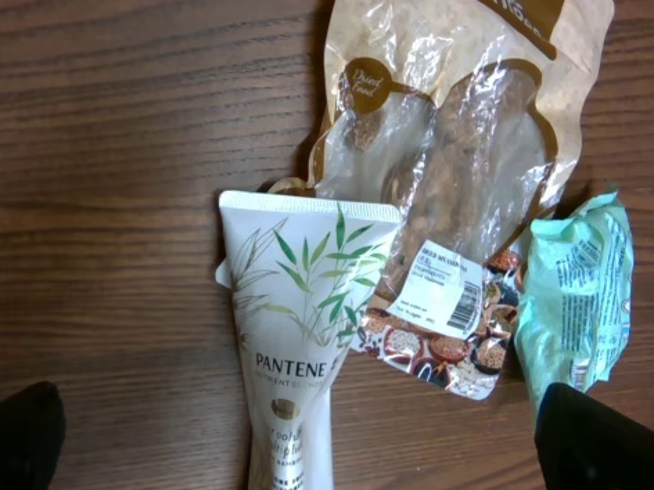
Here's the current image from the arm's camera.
(1) Align with the green packet: left or right?
Solution: right
(2) Figure out the distance from the fingertips to the tube located at (308, 244). Answer in inches.
Solution: 4.4
(3) Say whether the arm needs to shift left or right to align with the white barcode label located at (437, 303).
Solution: right
(4) What is the forward (approach-axis) distance from the jaw tips to the green packet (inches)?
Solution: 4.9
